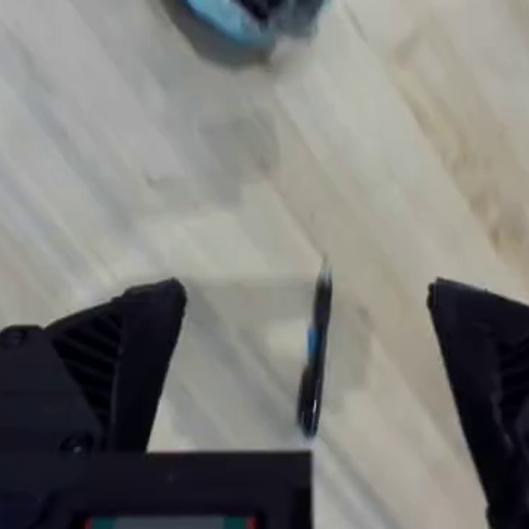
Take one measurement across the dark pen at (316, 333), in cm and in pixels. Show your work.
Physical size ≈ 13.8 cm
Endpoints: (307, 435), (323, 262)
Size in pixels = √((323 - 307)² + (435 - 262)²) = 174 px
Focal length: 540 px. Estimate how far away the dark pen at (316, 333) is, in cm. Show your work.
Distance from the camera = focal length · physical size / size in pixels = 540 · 13.8 / 174 = 42.8 cm
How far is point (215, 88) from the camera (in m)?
0.413
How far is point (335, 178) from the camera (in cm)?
43.8
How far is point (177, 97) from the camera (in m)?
0.406
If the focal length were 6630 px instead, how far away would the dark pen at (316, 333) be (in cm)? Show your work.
Distance from the camera = focal length · physical size / size in pixels = 6630 · 13.8 / 174 = 525.8 cm
